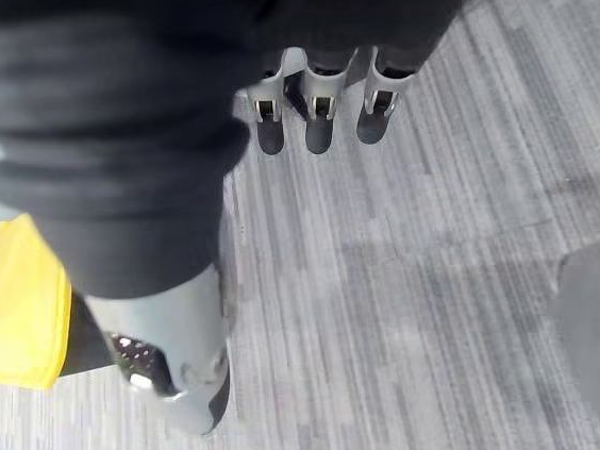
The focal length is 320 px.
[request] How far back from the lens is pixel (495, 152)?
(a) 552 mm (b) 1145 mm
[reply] (a) 552 mm
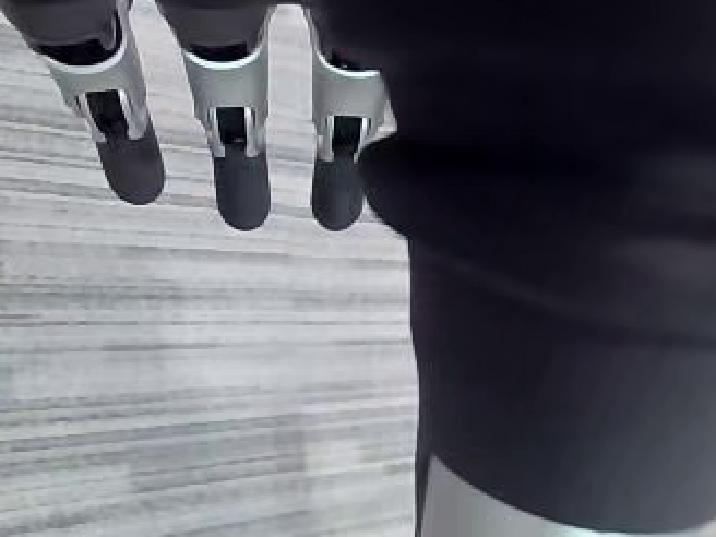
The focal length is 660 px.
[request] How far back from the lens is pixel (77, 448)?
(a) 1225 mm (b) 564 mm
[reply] (b) 564 mm
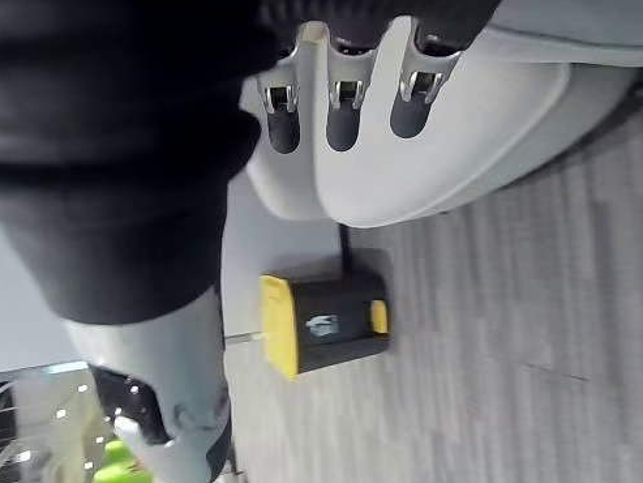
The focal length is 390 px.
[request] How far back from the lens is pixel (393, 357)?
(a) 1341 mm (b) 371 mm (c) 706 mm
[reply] (a) 1341 mm
